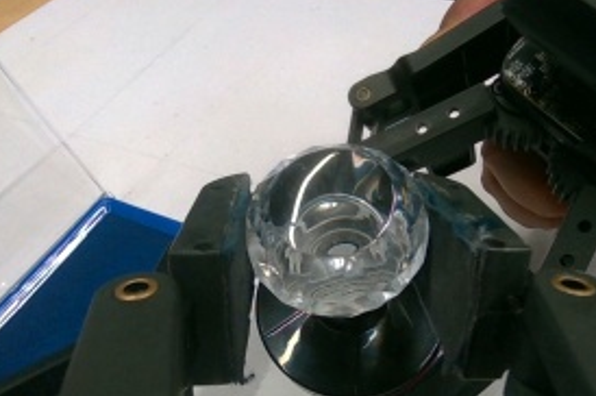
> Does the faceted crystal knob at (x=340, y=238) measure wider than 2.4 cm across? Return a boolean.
True
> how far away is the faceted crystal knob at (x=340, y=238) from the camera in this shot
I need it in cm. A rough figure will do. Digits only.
9
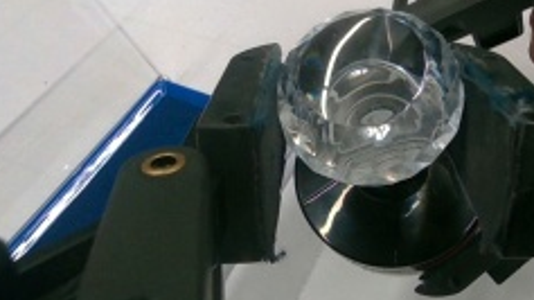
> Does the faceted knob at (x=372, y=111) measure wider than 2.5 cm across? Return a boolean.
True
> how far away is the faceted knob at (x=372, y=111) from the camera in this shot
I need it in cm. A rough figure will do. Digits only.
9
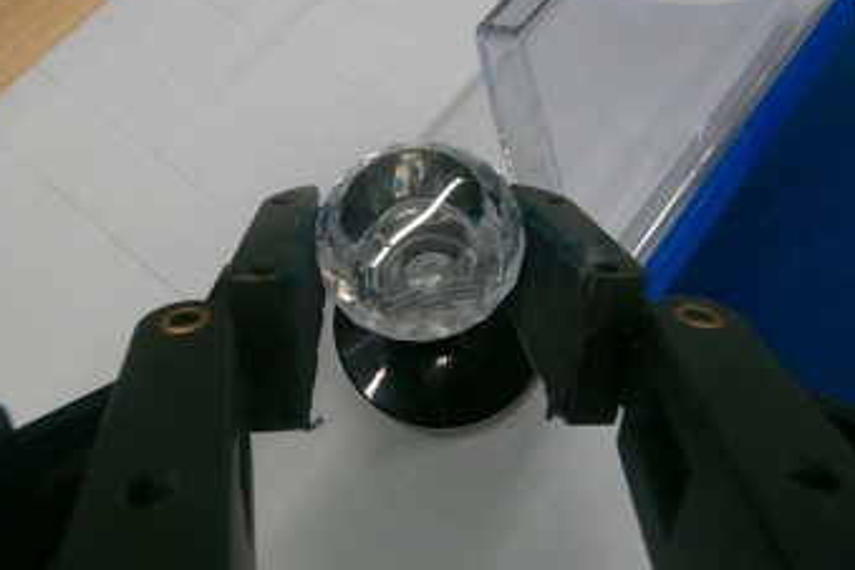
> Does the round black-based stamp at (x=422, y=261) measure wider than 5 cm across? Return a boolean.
False
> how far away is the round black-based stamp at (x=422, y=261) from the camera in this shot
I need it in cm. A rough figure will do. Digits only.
9
